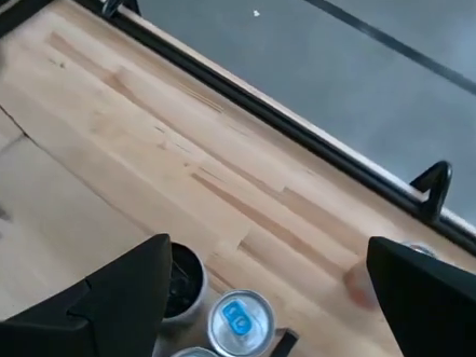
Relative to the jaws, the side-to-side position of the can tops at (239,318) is 1.5 cm left.
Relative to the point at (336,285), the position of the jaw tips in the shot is higher.
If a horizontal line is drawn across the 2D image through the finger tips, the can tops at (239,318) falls below it.
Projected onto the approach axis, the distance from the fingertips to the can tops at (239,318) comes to 11.7 cm.
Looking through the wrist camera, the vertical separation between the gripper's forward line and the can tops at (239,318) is 12.9 cm down.
